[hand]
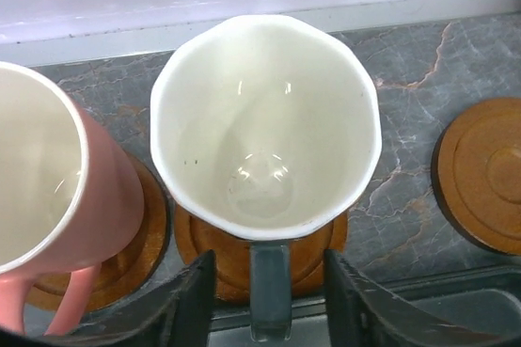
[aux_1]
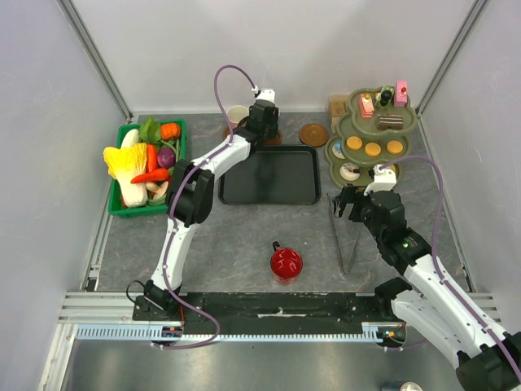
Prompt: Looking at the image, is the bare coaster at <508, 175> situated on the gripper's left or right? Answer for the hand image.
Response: right

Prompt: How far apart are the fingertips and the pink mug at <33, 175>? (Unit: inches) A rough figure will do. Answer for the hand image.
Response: 6

